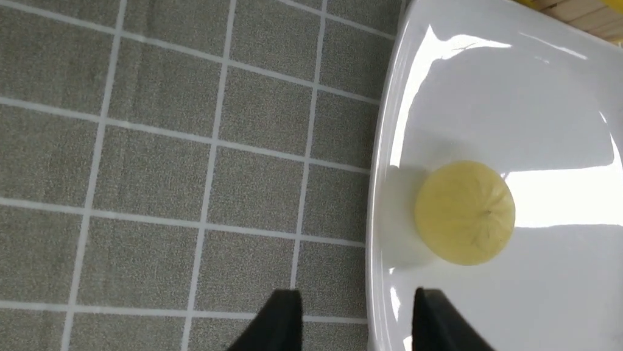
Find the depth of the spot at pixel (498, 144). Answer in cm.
33.3 cm.

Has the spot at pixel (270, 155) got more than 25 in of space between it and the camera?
No.

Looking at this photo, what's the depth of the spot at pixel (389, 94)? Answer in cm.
28.3 cm.

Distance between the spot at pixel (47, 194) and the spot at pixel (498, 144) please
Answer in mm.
246 mm.

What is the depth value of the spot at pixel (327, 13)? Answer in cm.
29.5 cm.

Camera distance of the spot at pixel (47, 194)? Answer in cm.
23.0 cm.

